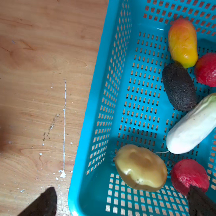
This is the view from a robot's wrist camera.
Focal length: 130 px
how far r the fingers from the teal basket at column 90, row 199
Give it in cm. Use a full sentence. The gap from the gripper tips to the teal basket at column 90, row 199 is around 11.6 centimeters.
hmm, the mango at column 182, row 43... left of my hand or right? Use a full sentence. Measured against the claw, the mango at column 182, row 43 lies right.
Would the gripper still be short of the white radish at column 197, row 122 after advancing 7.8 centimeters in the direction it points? Yes.
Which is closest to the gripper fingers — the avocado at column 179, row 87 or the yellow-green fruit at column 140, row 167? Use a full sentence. Checking the avocado at column 179, row 87 against the yellow-green fruit at column 140, row 167, the one nearer my gripper is the yellow-green fruit.
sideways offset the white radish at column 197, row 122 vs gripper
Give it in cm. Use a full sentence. The TCP must translate sideways to align with the white radish at column 197, row 122, by 13.1 centimeters to the right.
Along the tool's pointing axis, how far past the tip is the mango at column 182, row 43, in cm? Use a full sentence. The axial distance from the jaws to the mango at column 182, row 43 is 19.9 centimeters.
